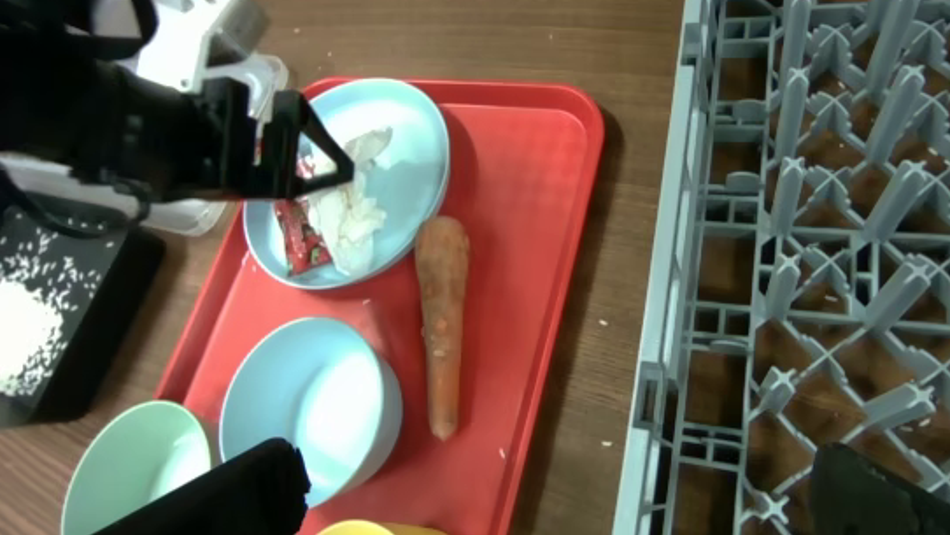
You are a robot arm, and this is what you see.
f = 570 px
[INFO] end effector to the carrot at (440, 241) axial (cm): 28
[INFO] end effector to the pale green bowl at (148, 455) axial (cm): 24
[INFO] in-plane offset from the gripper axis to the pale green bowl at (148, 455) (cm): left 29, down 23
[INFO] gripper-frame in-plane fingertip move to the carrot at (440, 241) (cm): left 8, down 7
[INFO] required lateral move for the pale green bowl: left
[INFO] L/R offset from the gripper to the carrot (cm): left 8
